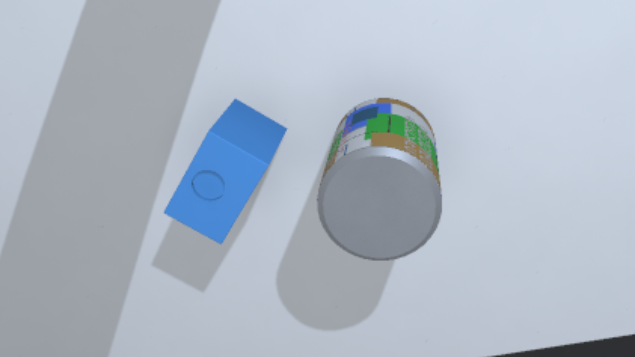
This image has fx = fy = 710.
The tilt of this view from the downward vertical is 23 degrees.
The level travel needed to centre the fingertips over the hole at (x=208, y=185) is 16 centimetres.
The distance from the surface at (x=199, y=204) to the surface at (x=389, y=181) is 13 centimetres.
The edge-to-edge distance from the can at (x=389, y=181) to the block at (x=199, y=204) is 4 centimetres.
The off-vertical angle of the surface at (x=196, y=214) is 90 degrees.
